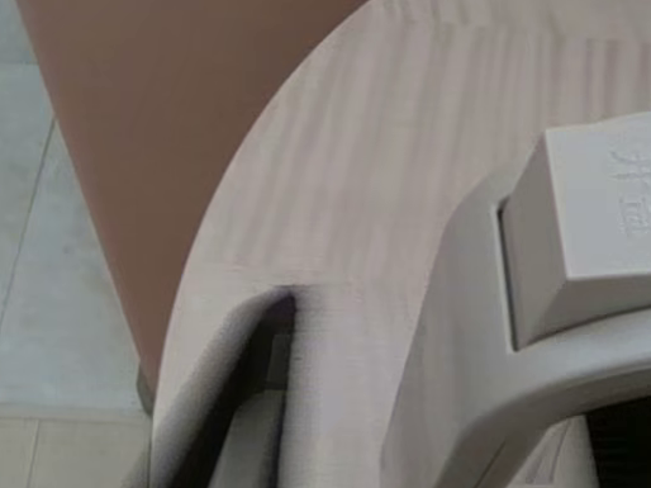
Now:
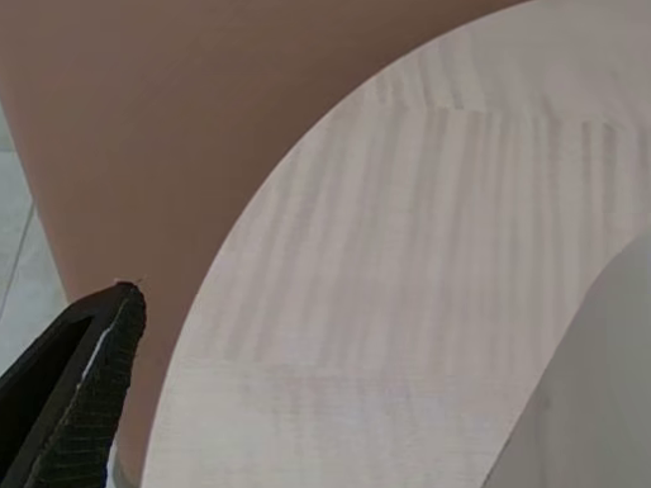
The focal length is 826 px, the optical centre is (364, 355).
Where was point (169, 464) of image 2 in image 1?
[184, 359]
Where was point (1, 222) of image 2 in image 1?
[23, 136]
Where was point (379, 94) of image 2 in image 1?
[387, 9]
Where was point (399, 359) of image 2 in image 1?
[398, 266]
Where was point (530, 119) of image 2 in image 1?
[534, 35]
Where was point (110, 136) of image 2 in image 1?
[128, 49]
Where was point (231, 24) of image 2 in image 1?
out of view
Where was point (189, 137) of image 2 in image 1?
[205, 51]
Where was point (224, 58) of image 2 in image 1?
out of view
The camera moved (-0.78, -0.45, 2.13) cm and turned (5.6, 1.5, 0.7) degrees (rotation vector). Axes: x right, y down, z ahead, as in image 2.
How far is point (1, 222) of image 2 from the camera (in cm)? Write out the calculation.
Same point in image 1: (23, 136)
Lens distortion: small
Corrected for the turn = (23, 136) rotated by (-5.6, -1.5, -0.7) degrees = (3, 223)
Shift in x = 3 - 1 = 2 px, too small to triangulate
Depth by eye ~ 127.5 cm
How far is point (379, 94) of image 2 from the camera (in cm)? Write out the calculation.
Same point in image 1: (387, 9)
Lens distortion: small
Corrected for the turn = (387, 9) rotated by (-5.6, -1.5, -0.7) degrees = (361, 100)
Shift in x = 361 - 379 = -18 px
Pixels from centre = 361 - 364 = -3 px
Depth = (focal length * move right - pixels from centre * move ahead) / shift = (826 * (-0.78) - (-3) * 2.13) / (-18) = (-644.28 - (-6.39)) / (-18) = -637.89 / (-18) = 35.4 cm
